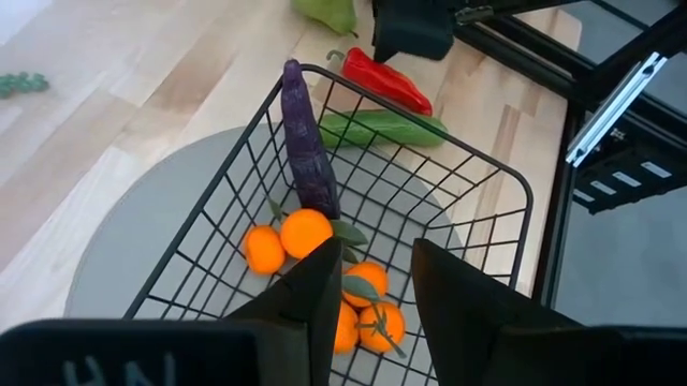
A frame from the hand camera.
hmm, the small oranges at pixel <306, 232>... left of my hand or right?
left
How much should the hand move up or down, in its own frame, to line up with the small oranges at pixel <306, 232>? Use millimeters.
78 down
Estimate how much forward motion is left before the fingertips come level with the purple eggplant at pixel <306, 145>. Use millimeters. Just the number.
198
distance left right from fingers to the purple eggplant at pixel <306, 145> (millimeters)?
45 left
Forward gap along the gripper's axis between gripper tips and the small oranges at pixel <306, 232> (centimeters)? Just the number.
17.9
